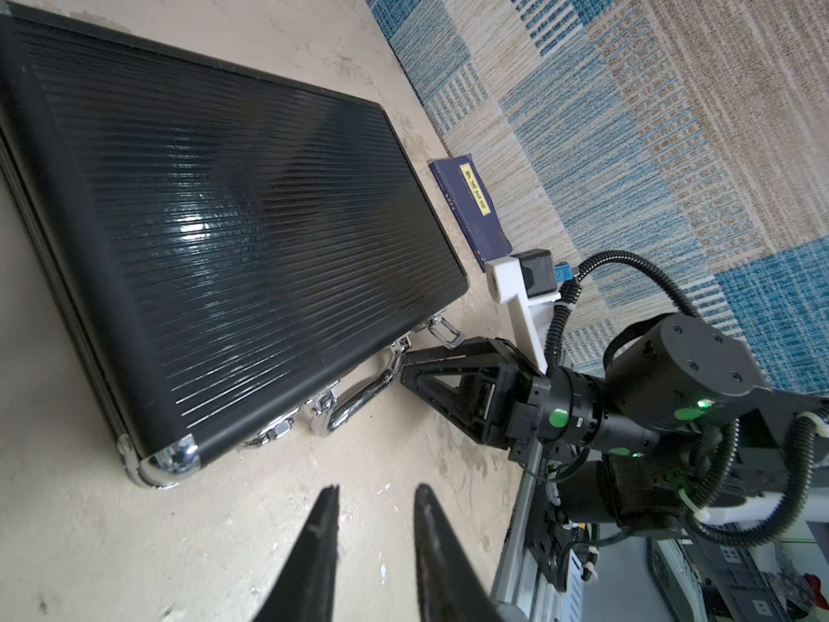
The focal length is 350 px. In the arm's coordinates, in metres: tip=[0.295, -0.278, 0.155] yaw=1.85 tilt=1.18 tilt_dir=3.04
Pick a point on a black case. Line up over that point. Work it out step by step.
Black case: at (241, 240)
Spot straight below the gripper: (204, 519)
Offset right in the picture ≈ -0.033 m (as if seen from straight overhead; perspective puts the point's pixel right of the landing spot)
Offset up in the picture ≈ 0.119 m
Picture right, in the arm's axes = (cos(yaw), sin(yaw)) = (cos(1.85), sin(1.85)) = (-0.276, 0.961)
Picture up, in the arm's axes = (-sin(yaw), cos(yaw)) = (-0.961, -0.276)
Move = offset right · picture right + offset up · picture up = -0.033 · (-0.276, 0.961) + 0.119 · (-0.961, -0.276) = (-0.105, -0.065) m
New position = tip + move = (0.295, -0.278) + (-0.105, -0.065) = (0.190, -0.343) m
Distance to move = √((-0.105)² + (-0.065)²) = 0.123 m
Lined up before the move (within 0.02 m)? 0.123 ≥ 0.02, so no
